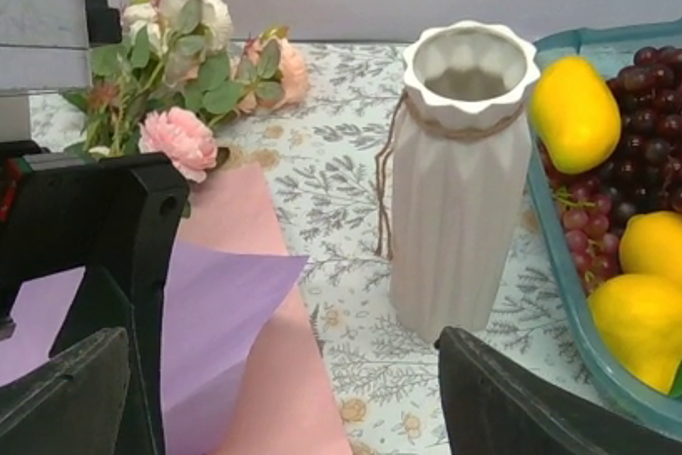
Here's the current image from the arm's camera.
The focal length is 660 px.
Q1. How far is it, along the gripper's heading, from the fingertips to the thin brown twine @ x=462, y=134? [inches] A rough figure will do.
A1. Measured along the approach axis, the fingertips are short of the thin brown twine @ x=462, y=134 by 7 inches.

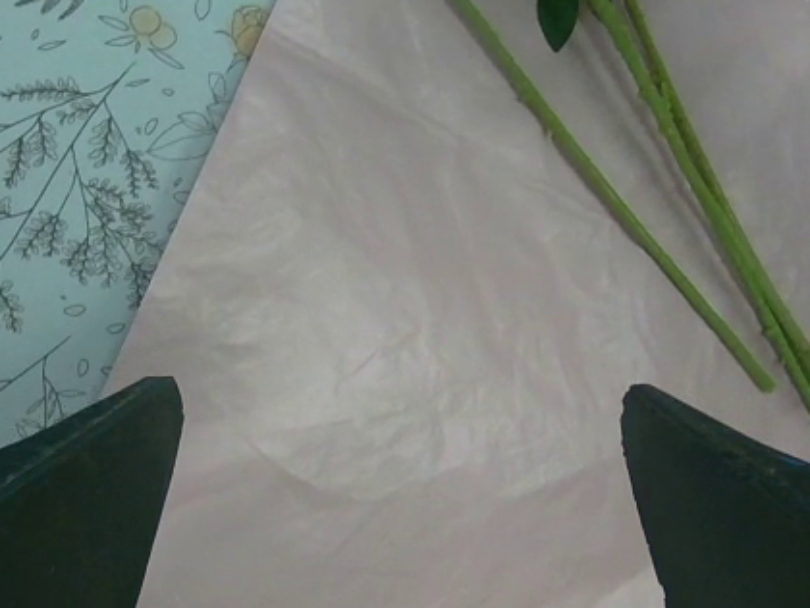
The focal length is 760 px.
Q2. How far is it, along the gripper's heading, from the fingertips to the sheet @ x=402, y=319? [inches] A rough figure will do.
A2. Measured along the approach axis, the fingertips are short of the sheet @ x=402, y=319 by 4 inches.

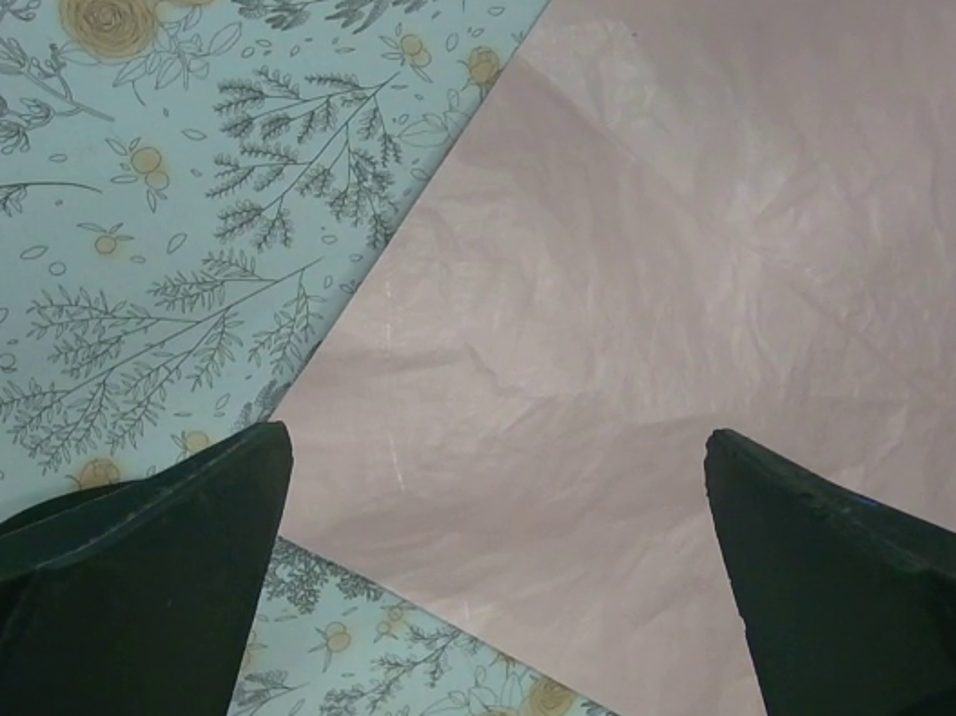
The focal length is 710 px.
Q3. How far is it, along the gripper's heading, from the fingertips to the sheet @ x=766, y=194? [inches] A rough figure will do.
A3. Measured along the approach axis, the fingertips are short of the sheet @ x=766, y=194 by 10 inches.

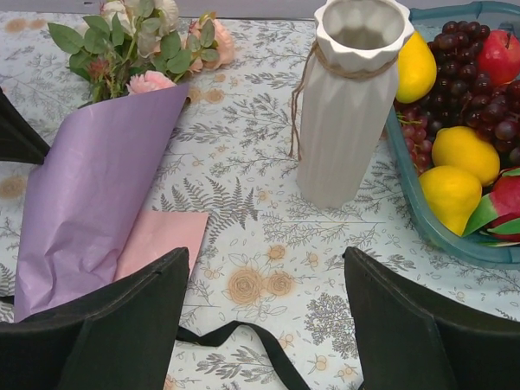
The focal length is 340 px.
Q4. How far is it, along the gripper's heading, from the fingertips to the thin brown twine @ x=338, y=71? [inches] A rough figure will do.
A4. Measured along the approach axis, the fingertips are short of the thin brown twine @ x=338, y=71 by 6 inches.

